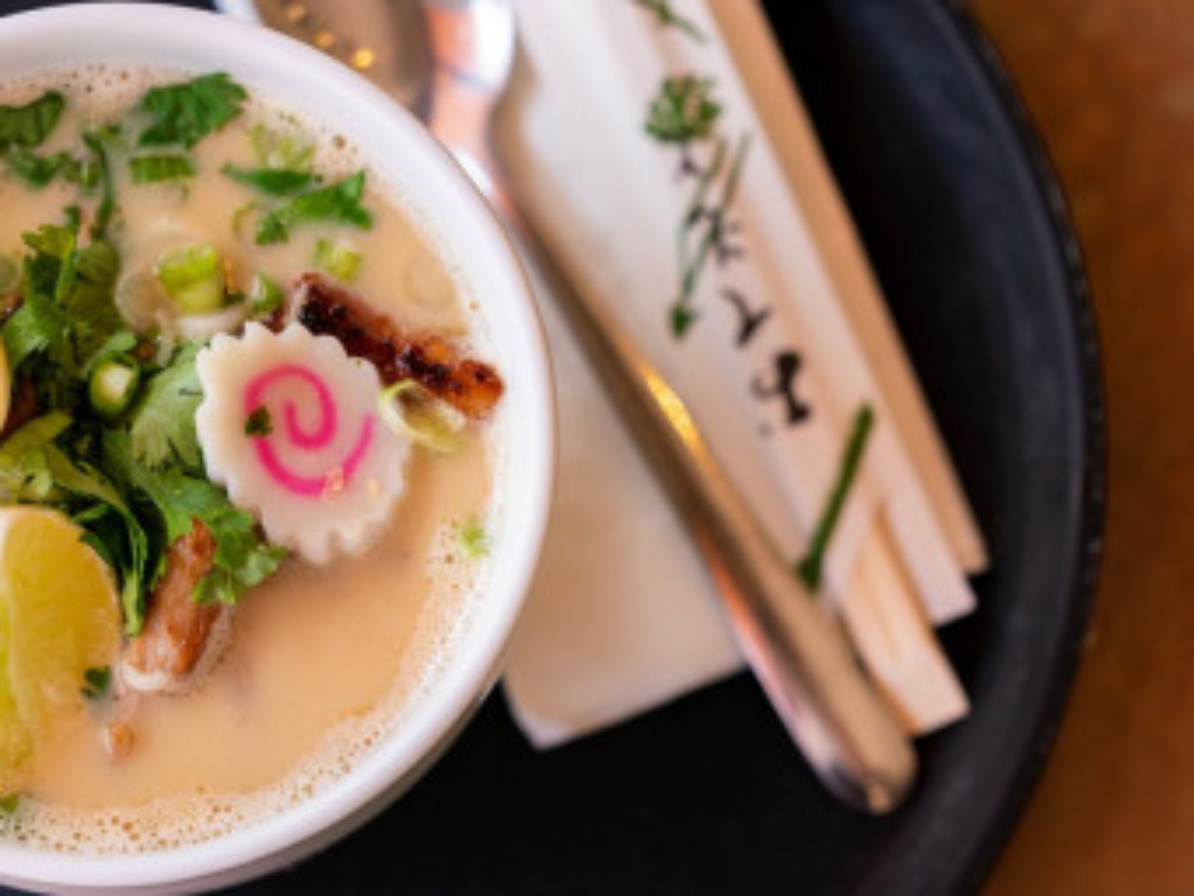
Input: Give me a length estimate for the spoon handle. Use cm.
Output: 18.7 cm
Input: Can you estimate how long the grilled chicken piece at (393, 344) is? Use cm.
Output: 4.3 cm
